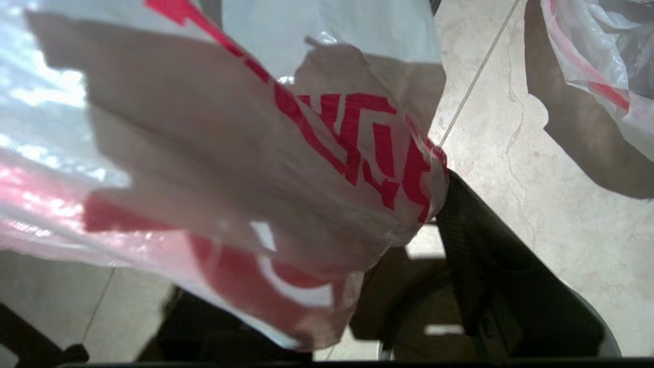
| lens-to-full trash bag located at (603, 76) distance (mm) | 275 |
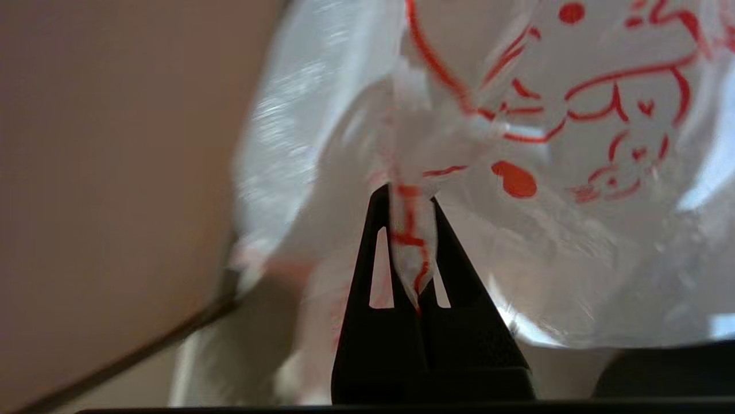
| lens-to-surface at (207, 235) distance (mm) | 424 |
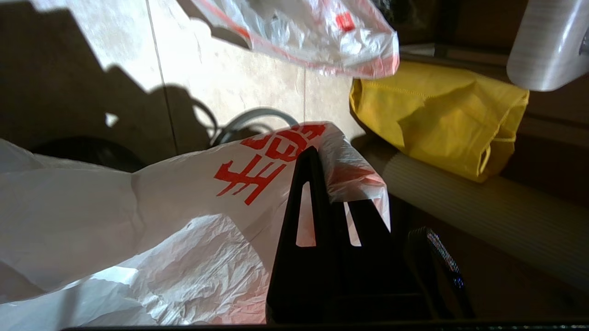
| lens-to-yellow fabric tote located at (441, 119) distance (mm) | 638 |
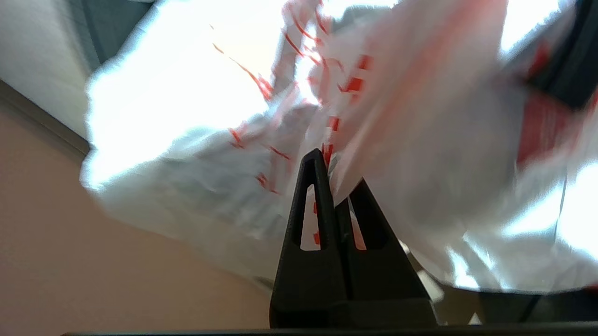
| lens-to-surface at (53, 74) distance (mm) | 506 |
